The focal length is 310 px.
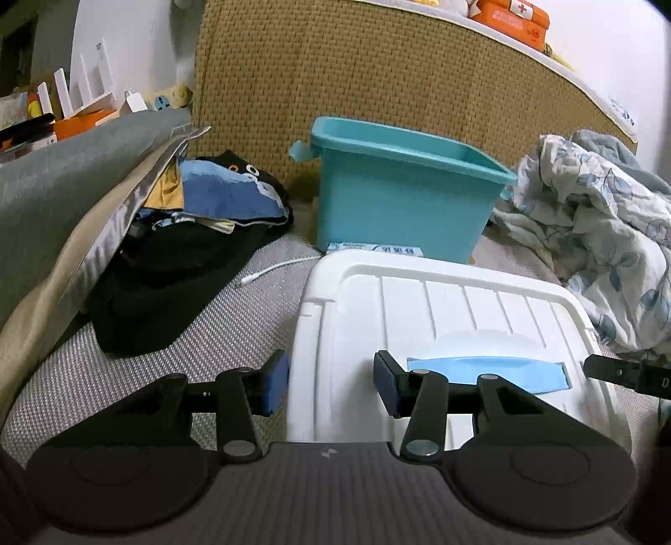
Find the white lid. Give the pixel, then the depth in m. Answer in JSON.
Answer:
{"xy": [440, 319], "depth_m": 0.195}

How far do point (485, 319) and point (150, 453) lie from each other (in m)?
0.207

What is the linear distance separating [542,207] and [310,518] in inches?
22.59

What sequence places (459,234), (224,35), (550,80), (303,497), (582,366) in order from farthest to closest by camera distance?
(550,80)
(224,35)
(459,234)
(582,366)
(303,497)

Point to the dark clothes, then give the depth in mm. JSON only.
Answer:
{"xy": [176, 268], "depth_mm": 288}

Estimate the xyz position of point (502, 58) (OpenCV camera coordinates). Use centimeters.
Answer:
(35.1, -46.0, 45.2)

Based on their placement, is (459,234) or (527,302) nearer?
(527,302)

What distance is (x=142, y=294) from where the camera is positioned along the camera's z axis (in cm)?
24.5

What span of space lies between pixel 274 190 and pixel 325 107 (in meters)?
0.208

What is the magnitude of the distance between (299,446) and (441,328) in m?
0.149

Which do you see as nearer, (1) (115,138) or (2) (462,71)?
(1) (115,138)

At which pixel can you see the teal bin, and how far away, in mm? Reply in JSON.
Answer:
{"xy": [403, 197], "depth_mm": 352}

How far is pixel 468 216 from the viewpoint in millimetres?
368

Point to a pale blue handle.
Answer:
(487,367)

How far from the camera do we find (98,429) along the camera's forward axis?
0.179 ft

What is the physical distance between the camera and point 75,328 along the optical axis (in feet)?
0.760

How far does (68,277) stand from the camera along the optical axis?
0.207 metres

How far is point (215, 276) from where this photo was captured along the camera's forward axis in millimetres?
307

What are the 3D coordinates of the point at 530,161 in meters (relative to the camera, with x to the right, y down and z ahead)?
(0.353, -0.212, 0.445)

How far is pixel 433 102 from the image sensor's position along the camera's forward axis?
507 millimetres

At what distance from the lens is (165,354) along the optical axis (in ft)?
0.773
